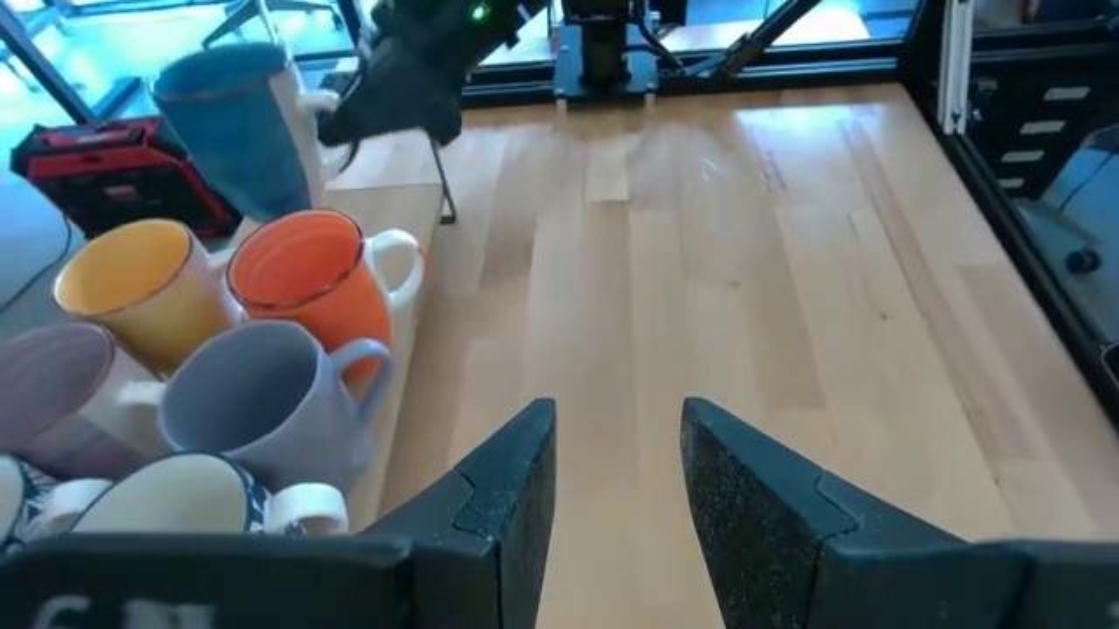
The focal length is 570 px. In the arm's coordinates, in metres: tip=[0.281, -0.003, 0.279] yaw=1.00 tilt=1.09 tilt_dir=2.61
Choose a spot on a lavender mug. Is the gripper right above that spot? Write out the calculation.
Lavender mug: pixel (257, 407)
Going straight down, the gripper lands: below the picture
Error right in the picture ≈ -0.215 m
Error up in the picture ≈ 0.134 m
Picture right, in the arm's axes = (cos(yaw), sin(yaw)) = (cos(1.00), sin(1.00)) = (0.540, 0.841)
Picture up, in the arm's axes = (-sin(yaw), cos(yaw)) = (-0.841, 0.540)
Move = error right · picture right + error up · picture up = -0.215 · (0.540, 0.841) + 0.134 · (-0.841, 0.540) = (-0.229, -0.108) m
New position = tip + move = (0.281, -0.003) + (-0.229, -0.108) = (0.052, -0.111) m
Distance to move = √((-0.229)² + (-0.108)²) = 0.253 m
Lined up (within 0.02 m)? 0.253 ≥ 0.02, so no
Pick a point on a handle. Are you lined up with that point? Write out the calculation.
Handle: pixel (308, 500)
Going straight down, the gripper lands: below the picture
Error right in the picture ≈ -0.144 m
Error up in the picture ≈ 0.056 m
Picture right, in the arm's axes = (cos(yaw), sin(yaw)) = (cos(1.00), sin(1.00)) = (0.540, 0.841)
Picture up, in the arm's axes = (-sin(yaw), cos(yaw)) = (-0.841, 0.540)
Move = error right · picture right + error up · picture up = -0.144 · (0.540, 0.841) + 0.056 · (-0.841, 0.540) = (-0.125, -0.091) m
New position = tip + move = (0.281, -0.003) + (-0.125, -0.091) = (0.156, -0.094) m
Distance to move = √((-0.125)² + (-0.091)²) = 0.155 m
Lined up (within 0.02 m)? 0.155 ≥ 0.02, so no
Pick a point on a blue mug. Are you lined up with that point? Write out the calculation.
Blue mug: pixel (238, 107)
Going straight down, the gripper lands: below the picture
Error right in the picture ≈ -0.213 m
Error up in the picture ≈ 0.266 m
Picture right, in the arm's axes = (cos(yaw), sin(yaw)) = (cos(1.00), sin(1.00)) = (0.540, 0.841)
Picture up, in the arm's axes = (-sin(yaw), cos(yaw)) = (-0.841, 0.540)
Move = error right · picture right + error up · picture up = -0.213 · (0.540, 0.841) + 0.266 · (-0.841, 0.540) = (-0.339, -0.035) m
New position = tip + move = (0.281, -0.003) + (-0.339, -0.035) = (-0.058, -0.038) m
Distance to move = √((-0.339)² + (-0.035)²) = 0.341 m
Lined up (within 0.02 m)? 0.341 ≥ 0.02, so no
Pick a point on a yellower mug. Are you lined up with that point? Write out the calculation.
Yellower mug: pixel (137, 285)
Going straight down, the gripper lands: below the picture
Error right in the picture ≈ -0.314 m
Error up in the picture ≈ 0.215 m
Picture right, in the arm's axes = (cos(yaw), sin(yaw)) = (cos(1.00), sin(1.00)) = (0.540, 0.841)
Picture up, in the arm's axes = (-sin(yaw), cos(yaw)) = (-0.841, 0.540)
Move = error right · picture right + error up · picture up = -0.314 · (0.540, 0.841) + 0.215 · (-0.841, 0.540) = (-0.350, -0.148) m
New position = tip + move = (0.281, -0.003) + (-0.350, -0.148) = (-0.069, -0.151) m
Distance to move = √((-0.350)² + (-0.148)²) = 0.380 m
Lined up (within 0.02 m)? 0.380 ≥ 0.02, so no
